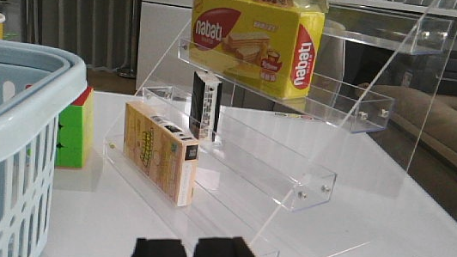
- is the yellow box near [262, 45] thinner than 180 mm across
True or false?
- True.
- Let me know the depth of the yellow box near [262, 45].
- ~46.8 cm.
